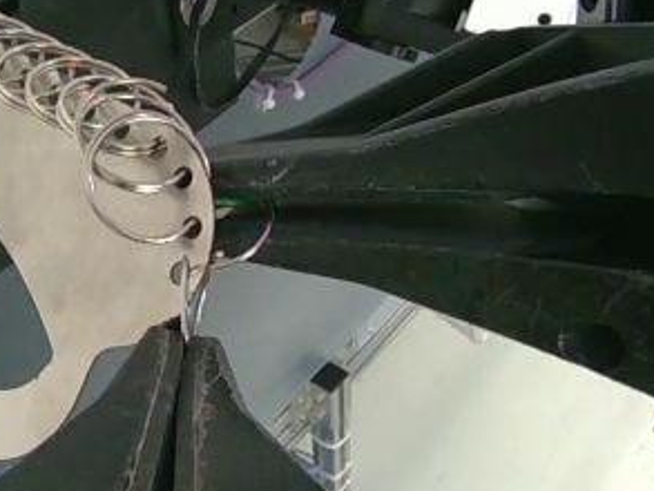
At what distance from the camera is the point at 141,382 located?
0.113 m

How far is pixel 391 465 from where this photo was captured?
257.3 cm

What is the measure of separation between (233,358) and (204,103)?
26.2cm

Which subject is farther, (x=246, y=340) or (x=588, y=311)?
(x=246, y=340)

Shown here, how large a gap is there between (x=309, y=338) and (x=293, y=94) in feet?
0.932

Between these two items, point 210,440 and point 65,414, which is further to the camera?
point 65,414

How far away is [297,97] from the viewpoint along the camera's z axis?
637 millimetres

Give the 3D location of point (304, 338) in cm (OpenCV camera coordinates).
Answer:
(-2.3, 8.7, 83.0)

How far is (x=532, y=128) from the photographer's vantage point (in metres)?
0.136

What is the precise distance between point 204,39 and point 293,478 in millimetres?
464

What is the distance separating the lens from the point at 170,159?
15.4cm

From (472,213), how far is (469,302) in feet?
0.050

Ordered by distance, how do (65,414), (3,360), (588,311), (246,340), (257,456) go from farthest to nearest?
(246,340) → (3,360) → (65,414) → (588,311) → (257,456)

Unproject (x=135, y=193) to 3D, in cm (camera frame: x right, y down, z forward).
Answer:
(-3.5, -0.9, 15.5)

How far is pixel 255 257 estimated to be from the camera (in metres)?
0.160

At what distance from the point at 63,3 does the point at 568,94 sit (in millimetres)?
360

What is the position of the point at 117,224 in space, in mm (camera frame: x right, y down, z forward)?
(-38, -4, 157)

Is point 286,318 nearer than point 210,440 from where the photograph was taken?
No

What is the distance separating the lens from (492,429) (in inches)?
104.59

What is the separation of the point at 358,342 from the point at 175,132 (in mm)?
805

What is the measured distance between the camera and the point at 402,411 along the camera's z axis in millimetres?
2691

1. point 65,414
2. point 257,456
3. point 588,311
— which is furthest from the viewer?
point 65,414

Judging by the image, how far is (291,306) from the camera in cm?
78.1
